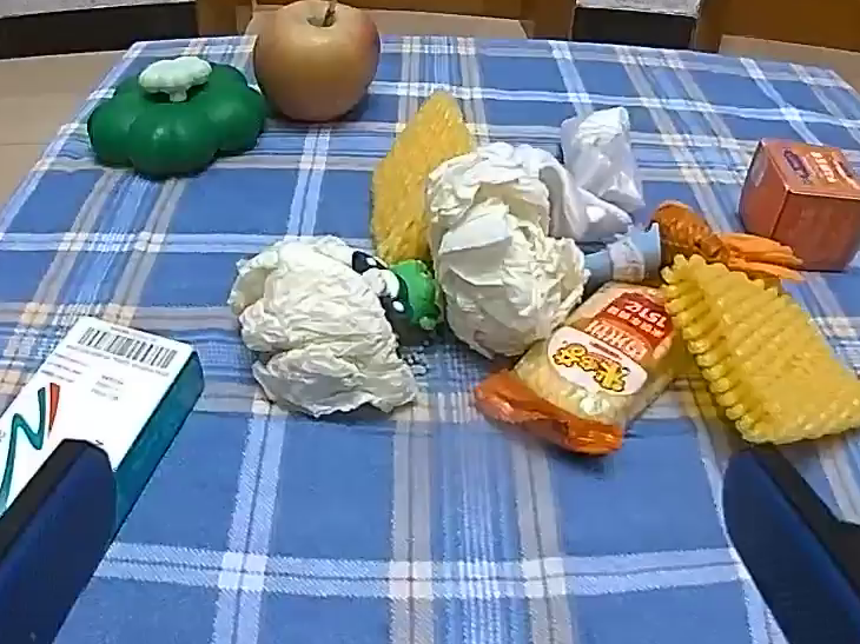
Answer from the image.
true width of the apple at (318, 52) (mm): 68
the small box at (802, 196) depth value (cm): 28.6
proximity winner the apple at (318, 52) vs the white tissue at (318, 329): white tissue
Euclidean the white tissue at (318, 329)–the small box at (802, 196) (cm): 21.2
